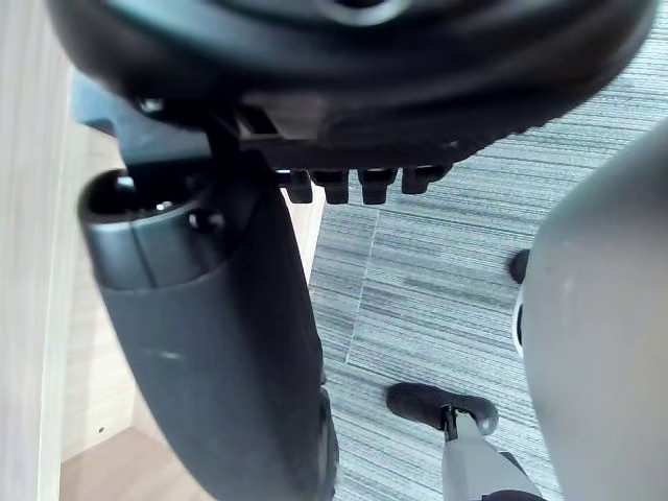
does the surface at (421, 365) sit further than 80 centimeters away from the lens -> no
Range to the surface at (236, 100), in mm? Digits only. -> 50
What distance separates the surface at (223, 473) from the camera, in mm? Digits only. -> 74
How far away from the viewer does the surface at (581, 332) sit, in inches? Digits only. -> 4.8
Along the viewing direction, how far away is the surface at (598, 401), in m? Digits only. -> 0.116
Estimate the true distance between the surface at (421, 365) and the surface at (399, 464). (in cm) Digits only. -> 20.6
